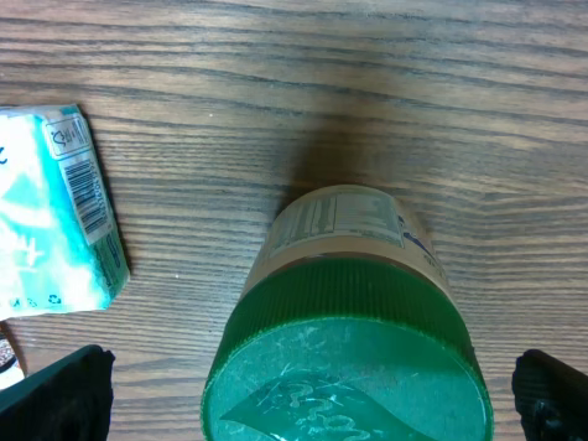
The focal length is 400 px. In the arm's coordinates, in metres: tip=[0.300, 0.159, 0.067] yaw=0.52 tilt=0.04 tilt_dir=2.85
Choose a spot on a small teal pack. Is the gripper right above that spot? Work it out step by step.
Small teal pack: at (20, 200)
Where the gripper would land: (322, 368)
Offset right in the picture: about -0.104 m
Offset up in the picture: about 0.023 m
Picture right, in the arm's axes = (cos(yaw), sin(yaw)) = (cos(0.52), sin(0.52)) = (0.868, 0.497)
Picture up, in the arm's axes = (-sin(yaw), cos(yaw)) = (-0.497, 0.868)
Move = offset right * picture right + offset up * picture up = -0.104 * (0.868, 0.497) + 0.023 * (-0.497, 0.868) = (-0.102, -0.032) m
Target = tip + move = (0.300, 0.159) + (-0.102, -0.032) = (0.198, 0.127) m
Length of the move = sqrt((-0.102)^2 + (-0.032)^2) = 0.107 m
Lined up (within 0.02 m)? 0.107 >= 0.02, so no
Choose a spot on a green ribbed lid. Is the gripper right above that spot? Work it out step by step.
Green ribbed lid: at (344, 369)
Where the gripper would land: (322, 368)
Offset right in the picture: about 0.005 m
Offset up in the picture: about 0.012 m
Picture right, in the arm's axes = (cos(yaw), sin(yaw)) = (cos(0.52), sin(0.52)) = (0.868, 0.497)
Picture up, in the arm's axes = (-sin(yaw), cos(yaw)) = (-0.497, 0.868)
Move = offset right * picture right + offset up * picture up = 0.005 * (0.868, 0.497) + 0.012 * (-0.497, 0.868) = (-0.002, 0.013) m
Target = tip + move = (0.300, 0.159) + (-0.002, 0.013) = (0.298, 0.172) m
Length of the move = sqrt((-0.002)^2 + 0.013^2) = 0.013 m
Lined up (within 0.02 m)? 0.013 < 0.02, so yes
